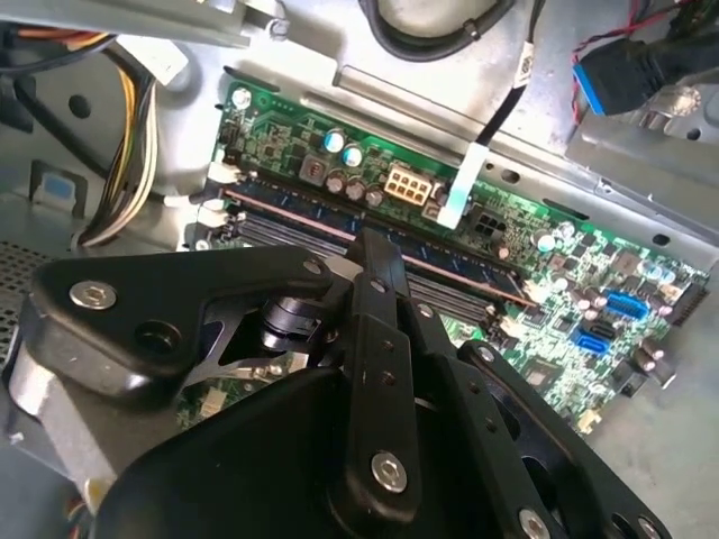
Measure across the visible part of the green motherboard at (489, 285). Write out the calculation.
Actual span: about 23.3 cm
Edge pixels: (238, 179), (671, 362)
Span in the image = sqrt((671 - 238)^2 + (362 - 179)^2) = 470 px
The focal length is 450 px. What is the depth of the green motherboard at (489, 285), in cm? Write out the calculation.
Depth = focal length * actual span / span in the image = 450 * 23.3 / 470 = 22.3 cm
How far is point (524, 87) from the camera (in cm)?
18.3
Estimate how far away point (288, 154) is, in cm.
19.7
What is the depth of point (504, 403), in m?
0.104
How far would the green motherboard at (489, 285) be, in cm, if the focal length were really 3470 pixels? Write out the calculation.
Depth = focal length * actual span / span in the image = 3470 * 23.3 / 470 = 172.0 cm
